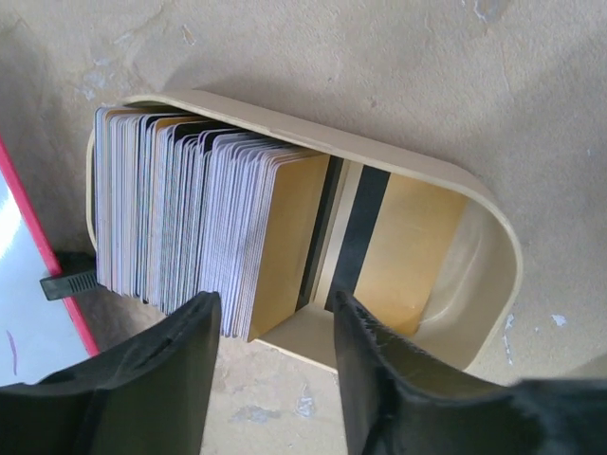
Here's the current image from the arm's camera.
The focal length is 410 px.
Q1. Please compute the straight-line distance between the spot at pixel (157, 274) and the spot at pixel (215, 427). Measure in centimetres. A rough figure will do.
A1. 17 cm

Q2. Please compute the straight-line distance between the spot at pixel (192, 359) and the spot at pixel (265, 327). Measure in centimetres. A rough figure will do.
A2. 8 cm

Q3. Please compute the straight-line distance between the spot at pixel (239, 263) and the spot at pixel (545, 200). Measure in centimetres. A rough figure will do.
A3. 13 cm

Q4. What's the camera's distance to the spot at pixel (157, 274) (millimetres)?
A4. 176 mm

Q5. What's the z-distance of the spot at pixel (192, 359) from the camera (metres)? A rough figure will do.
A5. 0.10 m

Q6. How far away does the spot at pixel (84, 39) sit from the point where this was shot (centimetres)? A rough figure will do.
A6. 21 cm

